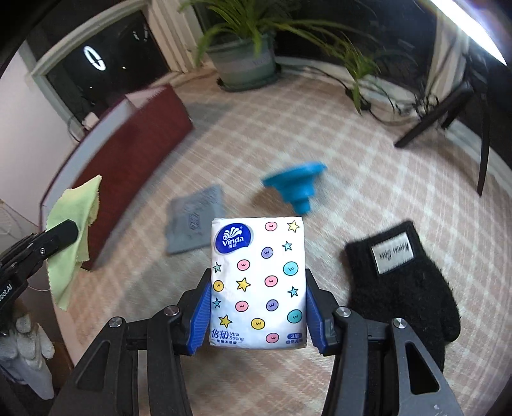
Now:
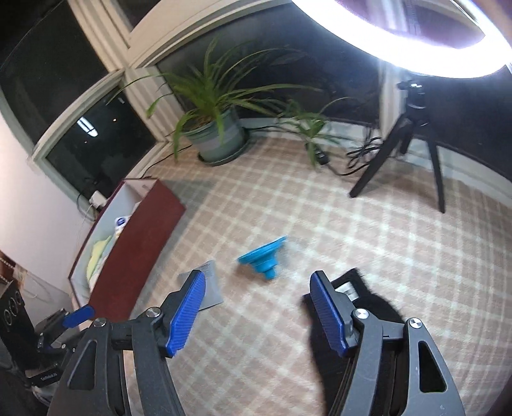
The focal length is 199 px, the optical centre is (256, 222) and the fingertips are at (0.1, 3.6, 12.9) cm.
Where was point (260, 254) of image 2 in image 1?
[295, 174]
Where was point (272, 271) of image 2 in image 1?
[307, 203]
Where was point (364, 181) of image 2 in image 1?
[410, 137]
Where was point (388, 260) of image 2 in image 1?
[436, 223]
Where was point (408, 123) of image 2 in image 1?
[470, 90]
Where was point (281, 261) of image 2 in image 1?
[317, 195]
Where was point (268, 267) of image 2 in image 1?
[304, 195]
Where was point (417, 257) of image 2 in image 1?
[460, 230]
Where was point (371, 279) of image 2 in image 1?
[422, 240]
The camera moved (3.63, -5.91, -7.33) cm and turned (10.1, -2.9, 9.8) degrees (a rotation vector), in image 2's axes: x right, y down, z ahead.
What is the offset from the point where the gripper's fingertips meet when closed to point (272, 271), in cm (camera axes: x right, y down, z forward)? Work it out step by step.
Same point in image 1: (307, 203)
Lens distortion: small
With the camera's turn undone = (307, 203) rotated by (-10.1, 2.9, -9.8) degrees = (317, 229)
Disparity in x = 317 - 272 = 45 px
Pixels from centre = 317 - 256 = 61 px
Depth = (focal length × move right - pixels from centre × move ahead) / disparity = (199 × 3.63 - 61 × (-7.33)) / 45 = (722.37 - (-447.13)) / 45 = 1169.5 / 45 = 26.0 cm
Right of the camera = (x - centre x) × depth / focal length = (272 - 256) × 26.0 / 199 = 2.1 cm
Down from the camera = (y - centre y) × depth / focal length = (271 - 222) × 26.0 / 199 = 6.4 cm
From the fingertips = (right, down, depth) - fingertips = (2.1, 6.4, 26.0) - (0.1, 3.6, 12.9) = (2.0, 2.8, 13.1) cm
Between the fingers? no
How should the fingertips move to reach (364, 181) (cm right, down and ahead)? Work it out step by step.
Same point in image 1: (410, 137)
Lens distortion: too large to triangulate
Depth by eye ≈ 26.0 cm
Right of the camera ≈ 16.2 cm
Down from the camera ≈ -6.0 cm
From the fingertips = (right, down, depth) - fingertips = (16.2, -6.0, 26.0) - (0.1, 3.6, 12.9) = (16.1, -9.6, 13.1) cm
Between the fingers? no
